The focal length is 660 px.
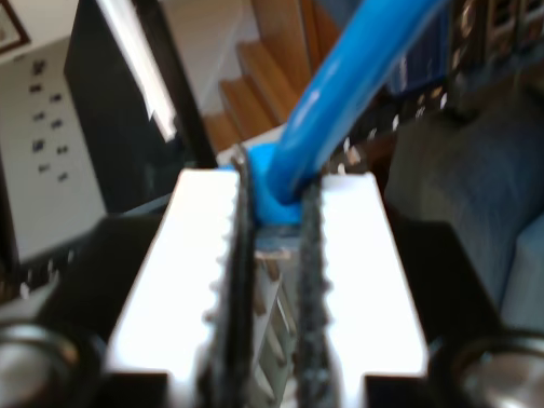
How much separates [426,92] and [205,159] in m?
0.188

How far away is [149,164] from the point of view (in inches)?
19.58

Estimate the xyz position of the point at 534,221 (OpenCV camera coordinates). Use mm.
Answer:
(429, 29, 1065)

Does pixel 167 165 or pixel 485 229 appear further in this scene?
pixel 485 229

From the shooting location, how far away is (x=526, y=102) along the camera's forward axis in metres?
1.117

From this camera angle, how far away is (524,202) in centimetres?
104.5

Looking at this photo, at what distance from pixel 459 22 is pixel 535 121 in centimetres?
68.4

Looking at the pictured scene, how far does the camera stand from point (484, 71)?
508mm

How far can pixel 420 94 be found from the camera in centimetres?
51.8

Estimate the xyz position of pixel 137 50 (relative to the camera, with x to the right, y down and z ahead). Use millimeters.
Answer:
(-81, -93, 400)

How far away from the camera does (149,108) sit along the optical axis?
45.4 centimetres

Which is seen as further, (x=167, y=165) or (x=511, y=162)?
(x=511, y=162)

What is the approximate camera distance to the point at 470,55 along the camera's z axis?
1.634 feet

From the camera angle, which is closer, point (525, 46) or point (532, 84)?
point (525, 46)

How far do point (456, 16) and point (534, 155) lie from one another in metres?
0.660

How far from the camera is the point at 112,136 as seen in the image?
0.523 m

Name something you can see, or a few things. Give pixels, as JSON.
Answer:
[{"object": "bright-blue cable", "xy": [372, 55]}]

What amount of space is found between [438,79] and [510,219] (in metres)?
0.596
